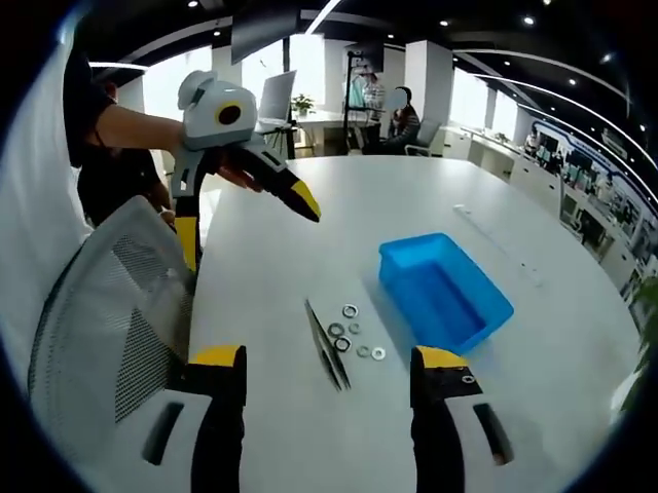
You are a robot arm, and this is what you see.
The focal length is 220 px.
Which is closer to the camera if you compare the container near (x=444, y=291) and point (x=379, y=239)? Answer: The container near (x=444, y=291), I think.
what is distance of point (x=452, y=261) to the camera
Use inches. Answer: It's 11.3 in away.
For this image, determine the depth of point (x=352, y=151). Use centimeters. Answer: 233.0 cm, roughly.
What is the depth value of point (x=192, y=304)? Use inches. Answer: Point (x=192, y=304) sits about 9.9 in away.
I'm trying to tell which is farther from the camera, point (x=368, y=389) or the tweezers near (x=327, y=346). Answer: The tweezers near (x=327, y=346) is deeper.
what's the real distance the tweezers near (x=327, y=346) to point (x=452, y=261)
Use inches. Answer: approx 8.5 in
